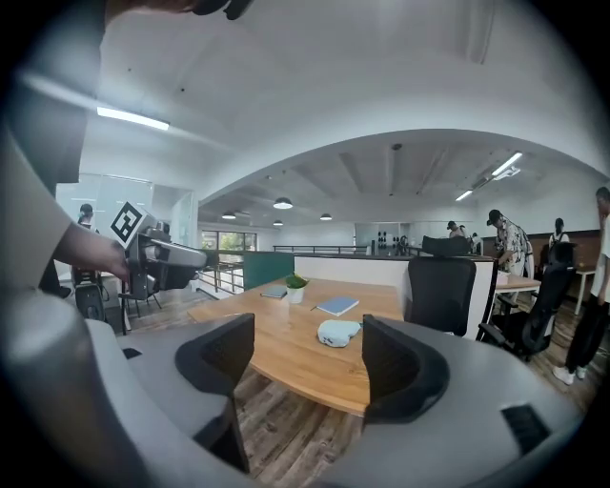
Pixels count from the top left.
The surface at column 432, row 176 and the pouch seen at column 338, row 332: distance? 5.54 metres
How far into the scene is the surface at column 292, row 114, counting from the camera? 1.58 metres
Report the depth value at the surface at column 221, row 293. 2.56 metres
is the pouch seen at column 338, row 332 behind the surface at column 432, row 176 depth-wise No
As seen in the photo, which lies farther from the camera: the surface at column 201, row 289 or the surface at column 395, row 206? The surface at column 395, row 206
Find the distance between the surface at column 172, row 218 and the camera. 3.02 metres
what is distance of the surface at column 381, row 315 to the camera 0.61 metres
